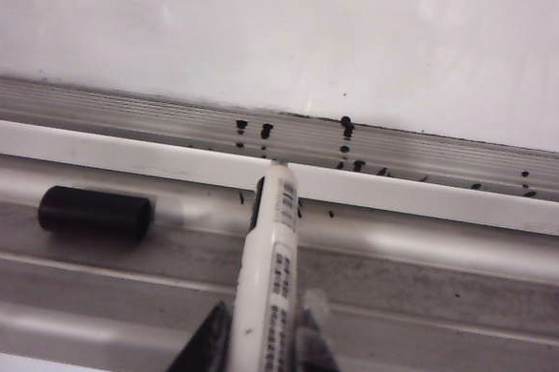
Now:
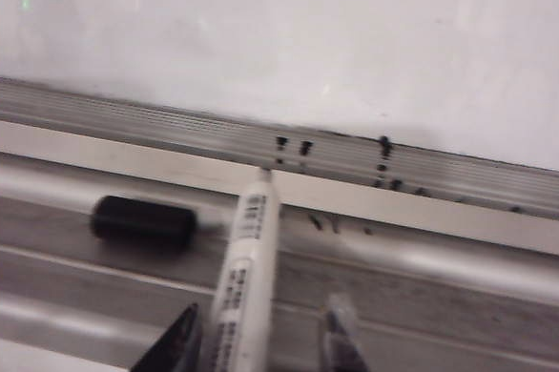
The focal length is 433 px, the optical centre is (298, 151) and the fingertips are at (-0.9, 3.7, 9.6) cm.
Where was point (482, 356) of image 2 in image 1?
[445, 332]
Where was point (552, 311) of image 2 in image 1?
[513, 284]
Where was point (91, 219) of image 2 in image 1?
[38, 212]
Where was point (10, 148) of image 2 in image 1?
out of view
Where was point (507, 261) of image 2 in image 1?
[468, 238]
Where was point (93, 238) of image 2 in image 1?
[41, 232]
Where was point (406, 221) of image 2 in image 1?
[369, 202]
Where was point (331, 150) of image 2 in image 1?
[293, 132]
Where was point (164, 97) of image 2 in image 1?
[118, 82]
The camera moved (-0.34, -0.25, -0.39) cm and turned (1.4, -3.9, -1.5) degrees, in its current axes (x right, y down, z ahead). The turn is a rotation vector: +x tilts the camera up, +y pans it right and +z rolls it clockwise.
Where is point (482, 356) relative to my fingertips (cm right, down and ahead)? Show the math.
In image 1: (445, 332)
Lens distortion: small
With the camera's turn undone = (445, 332) rotated by (-1.4, 3.9, 1.5) degrees = (475, 354)
Disparity in x = 475 - 482 = -7 px, too small to triangulate
Depth by eye ~ 12.7 cm
Right of the camera = (x - centre x) * depth / focal length = (482 - 298) * 12.7 / 433 = 5.4 cm
Down from the camera = (y - centre y) * depth / focal length = (356 - 151) * 12.7 / 433 = 6.0 cm
Offset = (right, down, depth) - fingertips = (5.4, 6.0, 12.7) - (-0.9, 3.7, 9.6) = (6.3, 2.3, 3.1) cm
If I closed now, would that point be between the fingertips? no
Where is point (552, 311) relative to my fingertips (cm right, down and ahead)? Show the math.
In image 1: (513, 284)
Lens distortion: small
With the camera's turn undone = (513, 284) rotated by (-1.4, 3.9, 1.5) degrees = (549, 307)
Disparity in y = 307 - 311 = -4 px, too small to triangulate
Depth by eye ~ 14.4 cm
Right of the camera = (x - centre x) * depth / focal length = (552 - 298) * 14.4 / 433 = 8.4 cm
Down from the camera = (y - centre y) * depth / focal length = (311 - 151) * 14.4 / 433 = 5.3 cm
Offset = (right, down, depth) - fingertips = (8.4, 5.3, 14.4) - (-0.9, 3.7, 9.6) = (9.3, 1.6, 4.8) cm
If I closed now, would that point be between the fingertips? no
